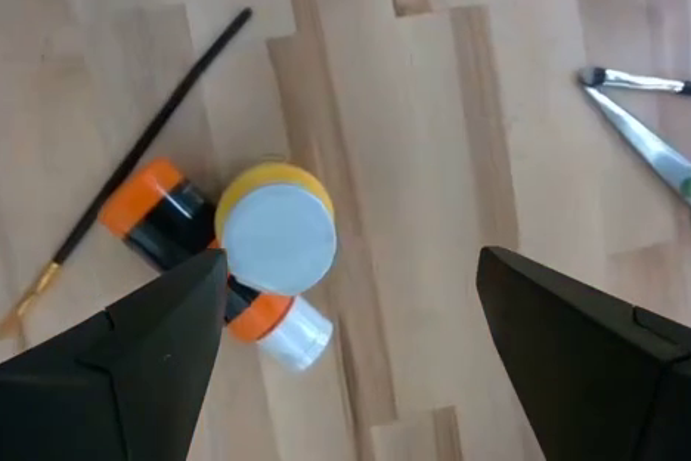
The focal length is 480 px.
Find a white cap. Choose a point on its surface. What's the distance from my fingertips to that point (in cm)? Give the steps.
Where the fingertips would meet: at (368, 275), depth ≈ 10.9 cm
White cap: at (297, 340), depth ≈ 19.0 cm
Forward = object depth - fingertip depth = 19.0 - 10.9 = 8.1 cm
Right of the fingertips ≈ -2.0 cm
Down from the fingertips ≈ 4.0 cm
Distance = sqrt(forward^2 + right^2 + down^2) = sqrt(8.1^2 + (-2.0)^2 + 4.0^2) = 9.3 cm
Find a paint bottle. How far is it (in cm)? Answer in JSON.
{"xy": [160, 212], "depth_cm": 17.5}
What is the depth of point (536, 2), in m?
0.22
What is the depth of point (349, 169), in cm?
21.5
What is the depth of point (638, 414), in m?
0.06
